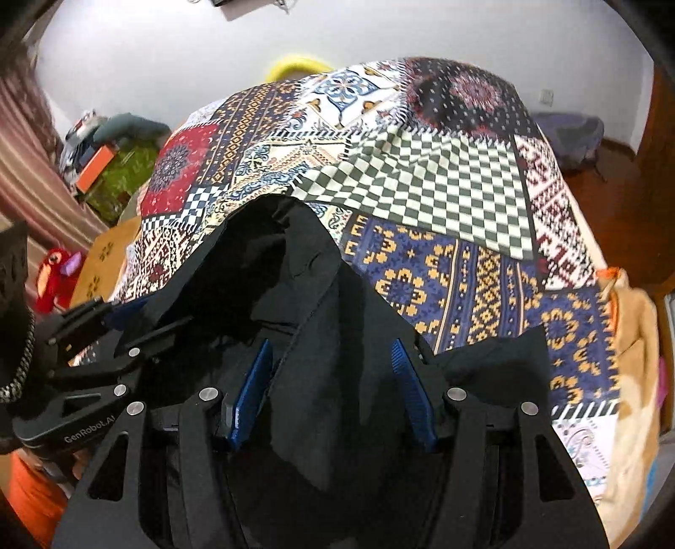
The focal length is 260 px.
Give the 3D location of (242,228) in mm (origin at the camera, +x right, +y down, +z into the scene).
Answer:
(-53, -31, 150)

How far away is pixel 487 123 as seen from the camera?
28.9 cm

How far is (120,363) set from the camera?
0.300 ft

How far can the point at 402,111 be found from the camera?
1.012ft

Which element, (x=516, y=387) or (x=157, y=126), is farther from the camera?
(x=157, y=126)

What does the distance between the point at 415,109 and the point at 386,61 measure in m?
0.156

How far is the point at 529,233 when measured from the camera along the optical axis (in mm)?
213

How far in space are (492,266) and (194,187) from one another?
0.434 meters

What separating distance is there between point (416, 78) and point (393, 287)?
373 millimetres

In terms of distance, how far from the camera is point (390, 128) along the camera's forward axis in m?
0.304

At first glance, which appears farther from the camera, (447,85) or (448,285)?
(447,85)

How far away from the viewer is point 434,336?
18.6 cm

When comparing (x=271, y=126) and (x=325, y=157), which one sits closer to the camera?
(x=325, y=157)

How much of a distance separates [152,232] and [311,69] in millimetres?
992

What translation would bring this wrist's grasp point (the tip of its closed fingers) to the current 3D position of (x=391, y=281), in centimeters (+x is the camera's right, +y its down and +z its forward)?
(4.9, -3.4, 7.8)

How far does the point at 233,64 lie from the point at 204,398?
1359 mm

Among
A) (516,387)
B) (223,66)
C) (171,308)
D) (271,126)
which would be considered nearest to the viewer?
(516,387)

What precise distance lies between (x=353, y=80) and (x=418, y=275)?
0.355 meters

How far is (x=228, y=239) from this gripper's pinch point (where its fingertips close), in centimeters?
8.8

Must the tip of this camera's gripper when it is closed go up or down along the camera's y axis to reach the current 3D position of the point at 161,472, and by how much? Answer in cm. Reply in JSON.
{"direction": "down", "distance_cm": 2.1}

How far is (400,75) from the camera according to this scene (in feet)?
1.091

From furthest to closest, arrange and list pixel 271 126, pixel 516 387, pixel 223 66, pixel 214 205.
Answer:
pixel 223 66, pixel 271 126, pixel 214 205, pixel 516 387

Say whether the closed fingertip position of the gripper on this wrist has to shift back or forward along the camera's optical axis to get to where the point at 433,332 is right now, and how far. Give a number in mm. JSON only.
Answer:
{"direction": "forward", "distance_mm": 58}

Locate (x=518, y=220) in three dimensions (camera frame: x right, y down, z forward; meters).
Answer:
(0.205, -0.063, 0.224)

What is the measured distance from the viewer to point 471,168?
0.270 metres

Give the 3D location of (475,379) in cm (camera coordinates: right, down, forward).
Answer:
(8.6, 5.9, 12.7)

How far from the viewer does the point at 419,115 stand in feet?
1.012
